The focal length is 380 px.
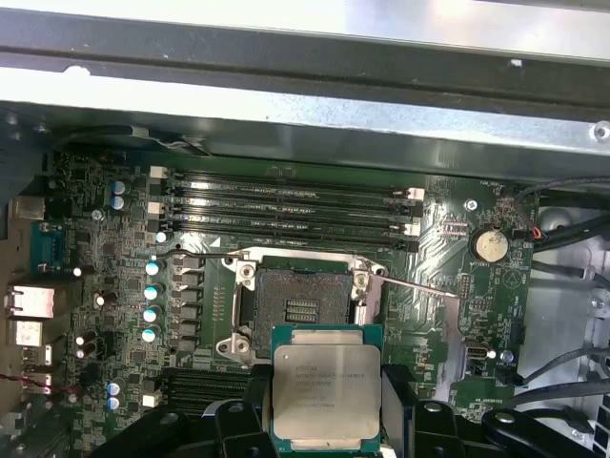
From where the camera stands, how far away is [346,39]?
7.9 centimetres

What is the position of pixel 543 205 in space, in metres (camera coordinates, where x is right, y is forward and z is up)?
(0.161, 0.250, 0.019)

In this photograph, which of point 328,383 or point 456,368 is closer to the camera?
point 328,383

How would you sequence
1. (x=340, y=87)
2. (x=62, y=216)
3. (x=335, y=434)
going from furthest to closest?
1. (x=62, y=216)
2. (x=335, y=434)
3. (x=340, y=87)

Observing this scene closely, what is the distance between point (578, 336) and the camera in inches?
10.13

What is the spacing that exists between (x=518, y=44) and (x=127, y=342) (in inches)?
9.76

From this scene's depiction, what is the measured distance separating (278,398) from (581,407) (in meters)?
0.238

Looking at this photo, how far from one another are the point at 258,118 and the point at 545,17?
0.063 m

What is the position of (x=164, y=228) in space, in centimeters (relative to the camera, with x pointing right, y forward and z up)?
(-8.1, 22.1, 0.4)

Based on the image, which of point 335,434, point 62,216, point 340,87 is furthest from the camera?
point 62,216

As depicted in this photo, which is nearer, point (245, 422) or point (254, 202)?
point (245, 422)

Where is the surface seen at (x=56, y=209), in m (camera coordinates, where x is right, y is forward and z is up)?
(-0.144, 0.218, 0.015)

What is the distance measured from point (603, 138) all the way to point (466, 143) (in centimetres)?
2.8

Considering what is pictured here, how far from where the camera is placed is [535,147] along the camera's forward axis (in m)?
0.084

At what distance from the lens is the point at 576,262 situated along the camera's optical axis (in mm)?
255

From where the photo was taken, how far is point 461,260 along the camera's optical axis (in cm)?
23.7

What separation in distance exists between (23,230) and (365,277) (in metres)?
0.200

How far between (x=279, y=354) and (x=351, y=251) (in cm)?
9.9

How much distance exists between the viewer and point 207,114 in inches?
3.22

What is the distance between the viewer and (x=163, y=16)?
78mm

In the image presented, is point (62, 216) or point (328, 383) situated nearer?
point (328, 383)

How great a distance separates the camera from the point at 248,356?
0.238m

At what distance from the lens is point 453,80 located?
0.080 metres
